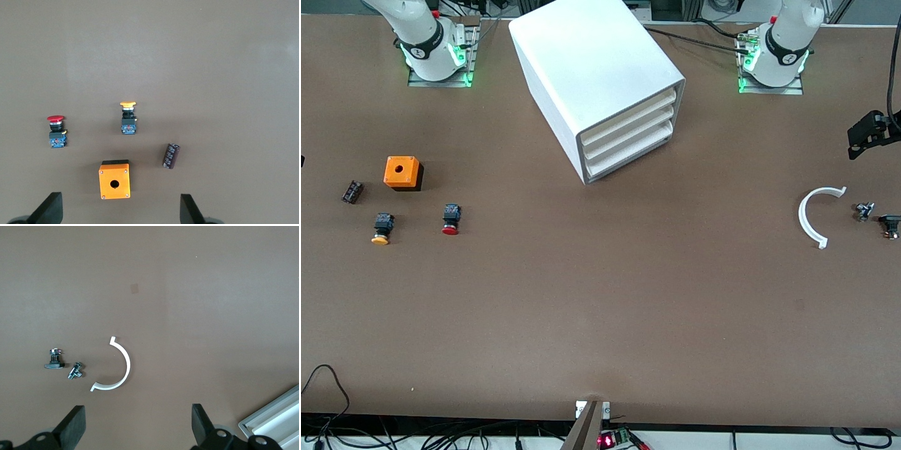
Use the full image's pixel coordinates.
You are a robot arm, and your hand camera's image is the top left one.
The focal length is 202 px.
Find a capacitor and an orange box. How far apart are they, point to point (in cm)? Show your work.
Capacitor: pixel (172, 155), depth ≈ 51.1 cm
Orange box: pixel (114, 181), depth ≈ 50.4 cm
Difference in the image plane ≈ 15.9 cm
Depth difference = 51.1 - 50.4 = 0.7 cm
Total distance = √(difference in the image plane² + depth difference²) = √(15.9² + 0.7²) = 15.9 cm
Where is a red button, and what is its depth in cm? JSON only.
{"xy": [56, 131], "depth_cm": 49.7}
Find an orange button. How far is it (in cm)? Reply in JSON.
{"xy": [128, 118], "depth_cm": 49.7}
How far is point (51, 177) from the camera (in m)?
0.543
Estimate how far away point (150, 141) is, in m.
0.531
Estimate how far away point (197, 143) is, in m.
0.536
